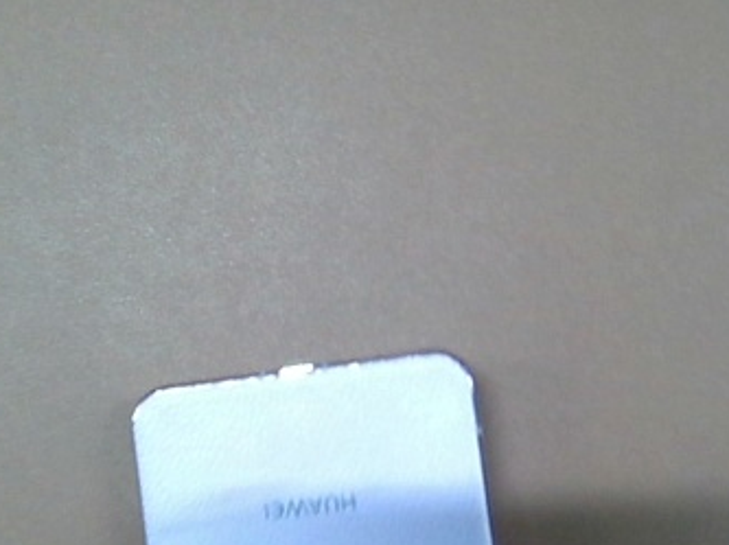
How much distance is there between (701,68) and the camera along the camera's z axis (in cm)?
20.2

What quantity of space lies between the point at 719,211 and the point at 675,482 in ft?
0.210

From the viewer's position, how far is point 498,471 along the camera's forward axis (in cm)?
19.1

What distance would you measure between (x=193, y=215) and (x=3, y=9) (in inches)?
2.72

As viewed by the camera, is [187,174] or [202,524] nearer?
[202,524]

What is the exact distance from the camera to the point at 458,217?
200 mm

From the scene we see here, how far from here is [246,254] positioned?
20.1 centimetres

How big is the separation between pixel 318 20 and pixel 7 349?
0.107 metres

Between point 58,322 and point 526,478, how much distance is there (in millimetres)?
115

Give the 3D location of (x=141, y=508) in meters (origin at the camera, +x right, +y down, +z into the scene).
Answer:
(-0.052, 0.055, 0.194)

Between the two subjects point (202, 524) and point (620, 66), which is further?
point (620, 66)

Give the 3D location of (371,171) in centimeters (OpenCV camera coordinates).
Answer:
(0.2, -2.3, 20.2)

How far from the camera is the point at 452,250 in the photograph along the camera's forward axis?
199 millimetres

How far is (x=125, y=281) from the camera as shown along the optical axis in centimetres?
20.2

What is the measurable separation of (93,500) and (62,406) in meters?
0.023

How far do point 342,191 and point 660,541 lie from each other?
109 millimetres

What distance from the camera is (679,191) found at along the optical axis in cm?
19.8

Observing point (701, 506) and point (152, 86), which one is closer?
point (701, 506)

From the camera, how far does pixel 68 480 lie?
196 millimetres

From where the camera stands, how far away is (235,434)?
178 mm

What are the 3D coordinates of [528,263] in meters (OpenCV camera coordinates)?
(0.038, -0.002, 0.197)
